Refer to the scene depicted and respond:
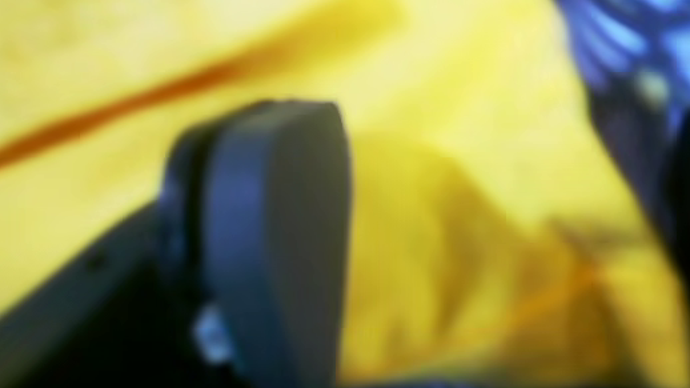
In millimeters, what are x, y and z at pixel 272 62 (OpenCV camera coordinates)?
(-11, -22, 129)

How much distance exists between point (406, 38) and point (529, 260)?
47 millimetres

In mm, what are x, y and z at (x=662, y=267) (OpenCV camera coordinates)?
(43, 10, 93)

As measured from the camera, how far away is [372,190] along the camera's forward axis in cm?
11.2

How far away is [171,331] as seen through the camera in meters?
0.09

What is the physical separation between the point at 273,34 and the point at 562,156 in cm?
5.5

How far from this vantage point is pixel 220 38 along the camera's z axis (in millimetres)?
129

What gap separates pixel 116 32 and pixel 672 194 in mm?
93

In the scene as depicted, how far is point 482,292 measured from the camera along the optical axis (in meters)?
0.10

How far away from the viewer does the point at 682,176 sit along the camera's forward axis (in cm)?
9.5

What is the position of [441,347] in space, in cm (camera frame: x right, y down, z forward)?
(1.4, 2.2, 10.6)

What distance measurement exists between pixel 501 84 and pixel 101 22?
6.7 cm

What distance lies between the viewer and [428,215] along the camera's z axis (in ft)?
0.35

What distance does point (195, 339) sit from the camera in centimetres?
8.8

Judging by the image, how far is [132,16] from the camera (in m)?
0.13

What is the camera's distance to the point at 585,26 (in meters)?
0.12
